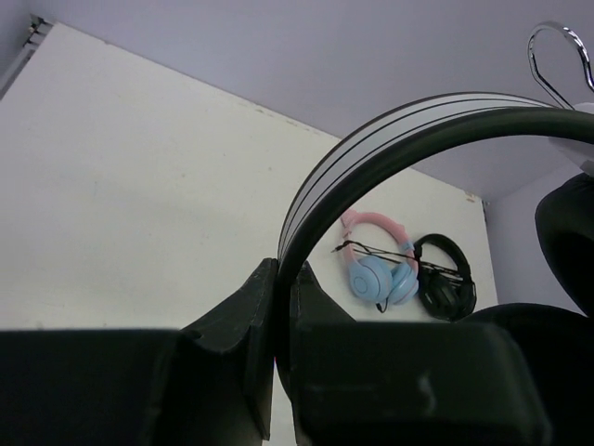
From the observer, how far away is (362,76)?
2.338ft

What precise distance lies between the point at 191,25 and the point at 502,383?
2.505ft

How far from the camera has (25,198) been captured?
536 millimetres

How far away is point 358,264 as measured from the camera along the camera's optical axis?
69.0cm

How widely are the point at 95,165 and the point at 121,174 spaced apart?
1.64 inches

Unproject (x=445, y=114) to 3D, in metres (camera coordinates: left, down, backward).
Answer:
(-0.043, -0.034, -0.108)

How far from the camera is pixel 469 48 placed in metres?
0.635

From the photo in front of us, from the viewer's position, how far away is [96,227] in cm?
56.3

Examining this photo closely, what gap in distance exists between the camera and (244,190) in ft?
2.322

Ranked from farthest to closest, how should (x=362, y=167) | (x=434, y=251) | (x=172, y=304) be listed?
1. (x=434, y=251)
2. (x=172, y=304)
3. (x=362, y=167)

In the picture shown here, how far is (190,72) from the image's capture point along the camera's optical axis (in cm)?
74.9

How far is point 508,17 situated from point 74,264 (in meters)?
0.779

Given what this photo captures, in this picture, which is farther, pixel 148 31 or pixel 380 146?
pixel 148 31

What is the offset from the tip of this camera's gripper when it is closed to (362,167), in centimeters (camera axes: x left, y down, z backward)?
(-2.4, -3.4, 4.3)

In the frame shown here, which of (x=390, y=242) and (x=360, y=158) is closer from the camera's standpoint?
(x=360, y=158)

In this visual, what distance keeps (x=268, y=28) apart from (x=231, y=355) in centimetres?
69.9

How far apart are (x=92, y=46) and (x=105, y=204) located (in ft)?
1.097

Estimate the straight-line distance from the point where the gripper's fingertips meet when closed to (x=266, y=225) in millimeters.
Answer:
552

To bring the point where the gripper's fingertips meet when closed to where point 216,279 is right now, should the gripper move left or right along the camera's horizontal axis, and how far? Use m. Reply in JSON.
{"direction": "left", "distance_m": 0.134}

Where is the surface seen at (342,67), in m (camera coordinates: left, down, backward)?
(-0.082, -0.311, -0.700)

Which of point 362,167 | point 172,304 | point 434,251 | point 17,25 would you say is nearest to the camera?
point 362,167

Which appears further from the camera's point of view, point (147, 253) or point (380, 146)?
point (147, 253)

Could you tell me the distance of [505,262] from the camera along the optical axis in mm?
942

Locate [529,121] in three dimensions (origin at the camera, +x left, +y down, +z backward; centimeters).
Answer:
(-6.7, -3.1, -10.5)

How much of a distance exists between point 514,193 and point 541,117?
40.47 inches

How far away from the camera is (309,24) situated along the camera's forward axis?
0.629 m

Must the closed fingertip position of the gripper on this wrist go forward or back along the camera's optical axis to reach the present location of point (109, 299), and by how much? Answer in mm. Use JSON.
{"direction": "forward", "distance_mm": 383}
